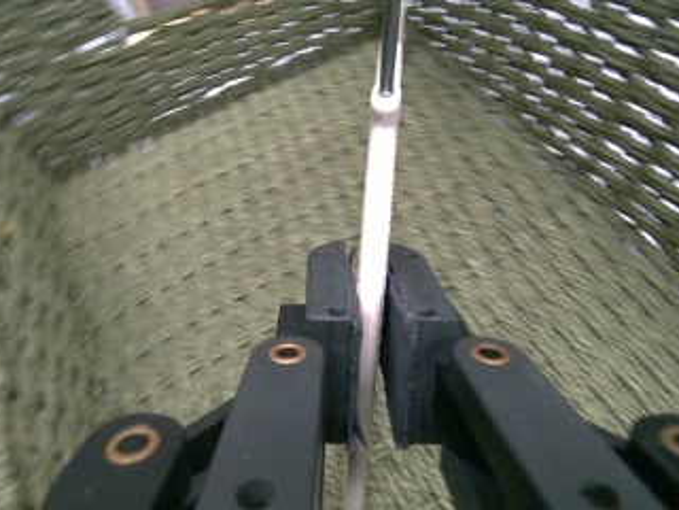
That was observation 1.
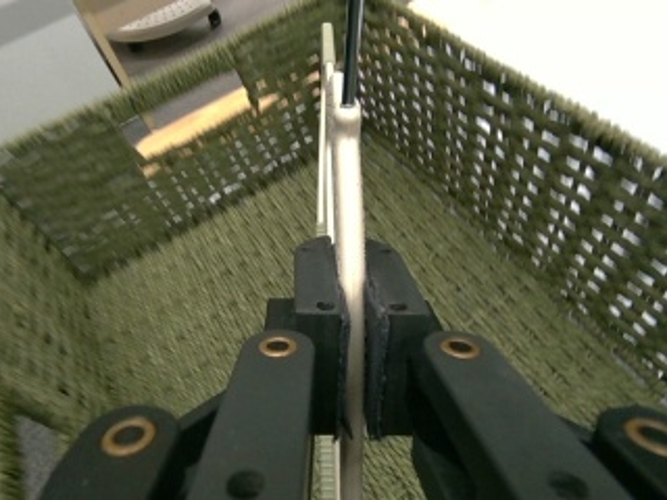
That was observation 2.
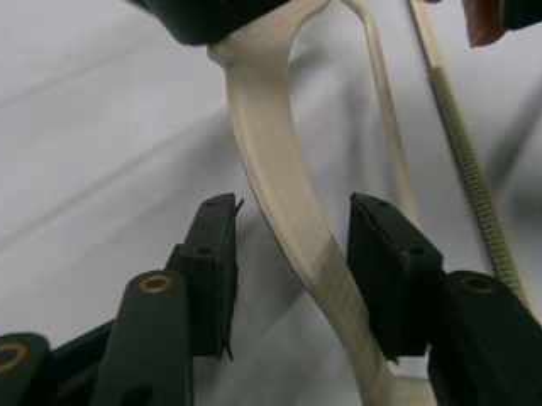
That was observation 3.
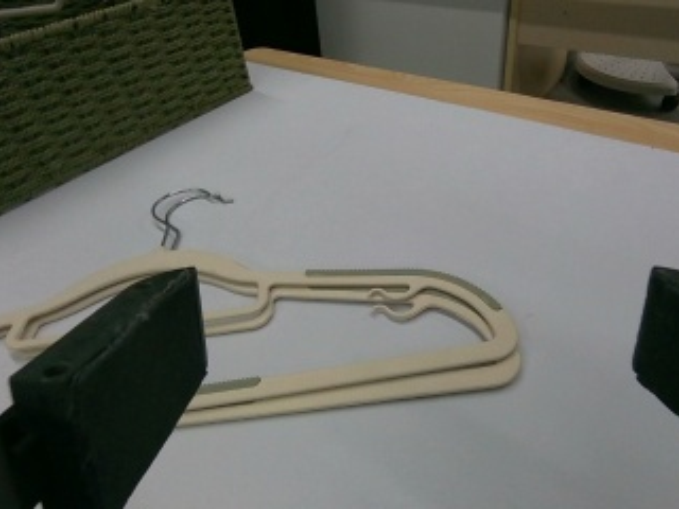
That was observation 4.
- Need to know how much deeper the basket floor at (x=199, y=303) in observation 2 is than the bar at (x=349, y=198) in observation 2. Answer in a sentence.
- With the bar at (x=349, y=198) in observation 2 set to zero depth, the basket floor at (x=199, y=303) in observation 2 sits at 196 mm.
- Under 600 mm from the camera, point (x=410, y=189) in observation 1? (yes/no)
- Yes.
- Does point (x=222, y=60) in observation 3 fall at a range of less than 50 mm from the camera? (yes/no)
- No.
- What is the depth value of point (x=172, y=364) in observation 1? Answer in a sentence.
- From where the picture was taken, point (x=172, y=364) in observation 1 is about 207 mm away.
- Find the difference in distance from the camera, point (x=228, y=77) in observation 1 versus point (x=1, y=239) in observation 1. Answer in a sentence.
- Behind point (x=1, y=239) in observation 1, at a greater camera distance, sits point (x=228, y=77) in observation 1, by 101 mm.
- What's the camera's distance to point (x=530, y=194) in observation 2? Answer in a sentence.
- The camera is separated from point (x=530, y=194) in observation 2 by 238 mm.
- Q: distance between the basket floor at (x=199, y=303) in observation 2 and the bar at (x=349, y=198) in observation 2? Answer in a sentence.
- Between the basket floor at (x=199, y=303) in observation 2 and the bar at (x=349, y=198) in observation 2, the distance is 222 mm.
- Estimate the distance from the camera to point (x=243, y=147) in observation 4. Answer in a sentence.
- From where the picture was taken, point (x=243, y=147) in observation 4 is about 446 mm away.
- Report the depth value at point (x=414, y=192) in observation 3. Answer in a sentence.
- The estimated depth of point (x=414, y=192) in observation 3 from the camera is 145 mm.
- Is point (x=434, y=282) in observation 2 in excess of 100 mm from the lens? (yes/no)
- Yes.
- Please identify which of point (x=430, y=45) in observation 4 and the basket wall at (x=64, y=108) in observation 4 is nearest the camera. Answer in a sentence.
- From the camera's viewpoint, the closer of point (x=430, y=45) in observation 4 and the basket wall at (x=64, y=108) in observation 4 is the basket wall at (x=64, y=108) in observation 4.
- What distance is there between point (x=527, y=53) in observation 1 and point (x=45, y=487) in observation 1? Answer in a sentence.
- The estimated distance from point (x=45, y=487) in observation 1 to point (x=527, y=53) in observation 1 is 264 mm.
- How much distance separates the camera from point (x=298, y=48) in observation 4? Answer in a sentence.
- The image puts point (x=298, y=48) in observation 4 at a depth of 1505 mm.
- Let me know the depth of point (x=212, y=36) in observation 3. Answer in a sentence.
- From the lens, point (x=212, y=36) in observation 3 is about 73 mm away.
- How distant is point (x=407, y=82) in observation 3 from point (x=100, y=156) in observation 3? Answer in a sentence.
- Measured in 3D, the distance from point (x=100, y=156) in observation 3 to point (x=407, y=82) in observation 3 is 145 mm.
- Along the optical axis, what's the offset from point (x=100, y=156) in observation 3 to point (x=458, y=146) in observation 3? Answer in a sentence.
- Behind point (x=100, y=156) in observation 3, at a greater camera distance, sits point (x=458, y=146) in observation 3, by 56 mm.
